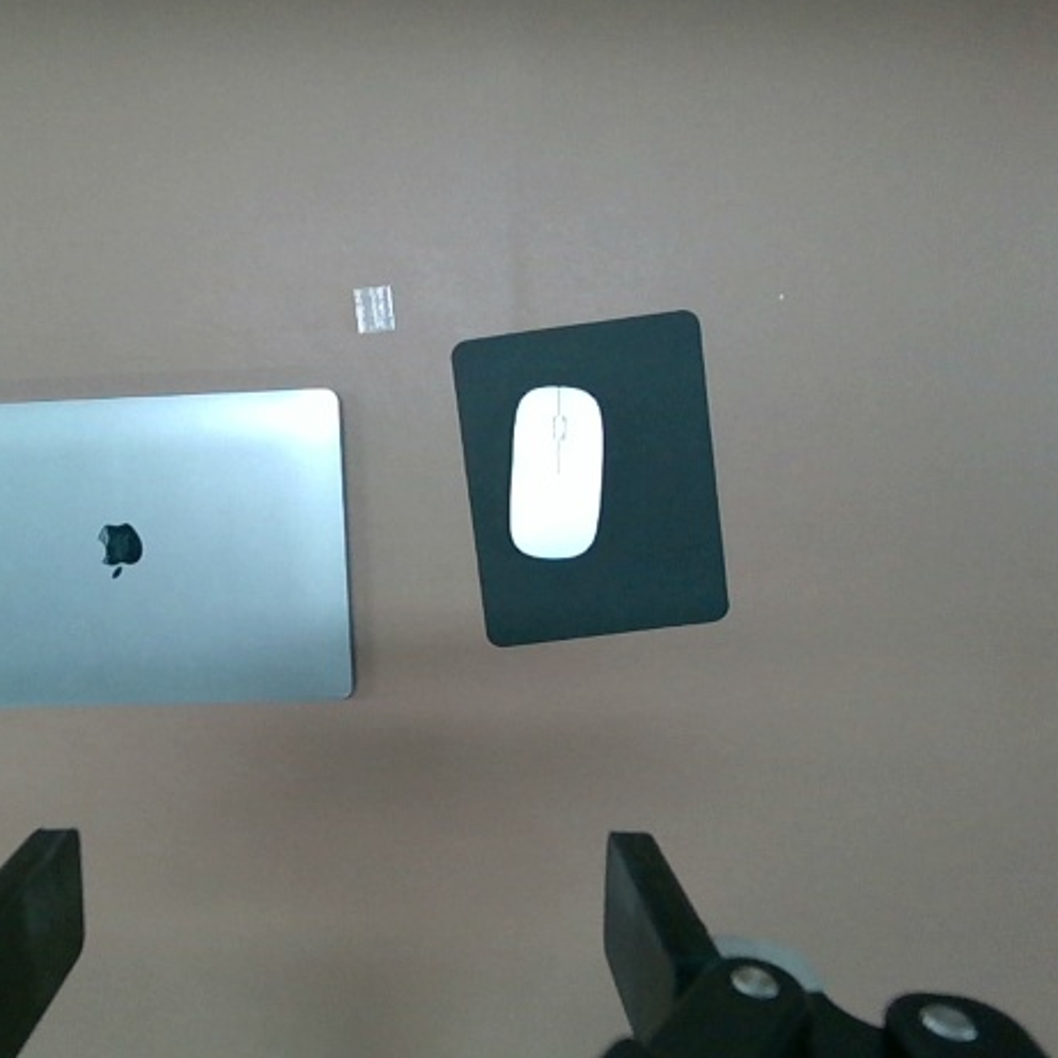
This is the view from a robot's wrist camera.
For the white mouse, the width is 6.1 centimeters.
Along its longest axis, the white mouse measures 11.4 centimeters.
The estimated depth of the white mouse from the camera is 58.9 centimeters.
